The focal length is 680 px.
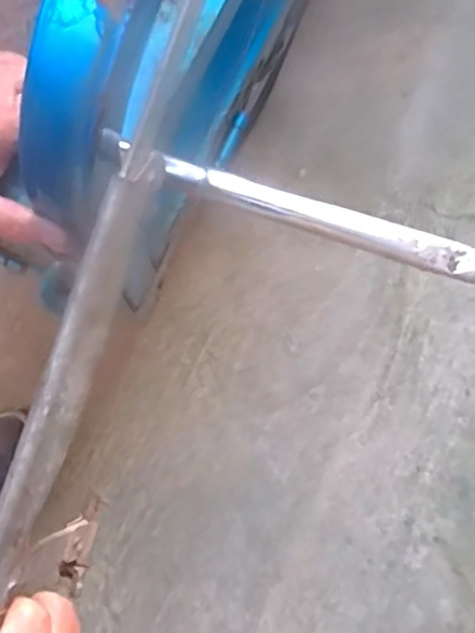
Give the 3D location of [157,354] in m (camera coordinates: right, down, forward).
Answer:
(-0.147, 0.066, 1.222)

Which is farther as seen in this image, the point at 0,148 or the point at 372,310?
the point at 372,310

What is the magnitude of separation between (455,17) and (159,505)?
3.605 ft

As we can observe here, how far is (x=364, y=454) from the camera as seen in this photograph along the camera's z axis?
124.1 centimetres

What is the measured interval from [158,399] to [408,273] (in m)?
0.517

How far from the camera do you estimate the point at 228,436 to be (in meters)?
1.216

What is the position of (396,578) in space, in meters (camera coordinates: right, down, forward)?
(0.259, 0.432, 1.209)

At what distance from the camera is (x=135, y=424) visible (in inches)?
47.74

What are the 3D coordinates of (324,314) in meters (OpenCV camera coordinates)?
(0.154, -0.007, 1.264)

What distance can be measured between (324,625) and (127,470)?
1.360ft

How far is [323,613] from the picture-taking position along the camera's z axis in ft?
3.959

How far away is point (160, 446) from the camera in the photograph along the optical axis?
1.213 meters

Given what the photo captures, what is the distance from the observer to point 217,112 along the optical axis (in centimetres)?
66.3

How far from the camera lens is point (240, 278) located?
1.248 metres

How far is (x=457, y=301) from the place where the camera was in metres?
1.338

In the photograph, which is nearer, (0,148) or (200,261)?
(0,148)

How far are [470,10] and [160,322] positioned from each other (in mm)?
885

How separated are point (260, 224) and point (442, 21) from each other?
22.17 inches

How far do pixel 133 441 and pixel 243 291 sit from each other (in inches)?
13.08

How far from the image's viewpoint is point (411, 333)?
1281 millimetres

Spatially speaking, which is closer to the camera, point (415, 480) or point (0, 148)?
point (0, 148)
